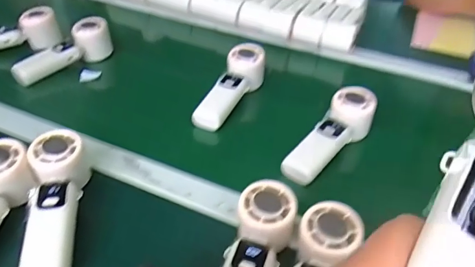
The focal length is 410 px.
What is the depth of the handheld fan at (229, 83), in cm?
62.1
